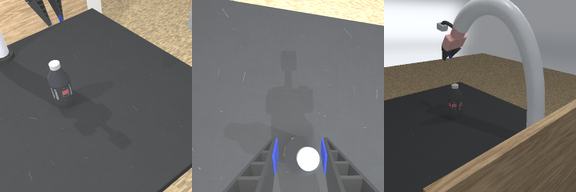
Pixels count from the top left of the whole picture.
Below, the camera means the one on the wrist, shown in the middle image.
Determine whether the point at [382, 0] is positioned at a distance of less than 70 centimeters from the camera. Answer in JSON.
Answer: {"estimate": false}
In this picture, how far from the camera is the point at [322, 136]? In cm, please. Round it. Answer in JSON.
Answer: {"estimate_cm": 37}
From the camera, how far is the point at [346, 67]? In cm, please. Round it. Answer in JSON.
Answer: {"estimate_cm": 42}
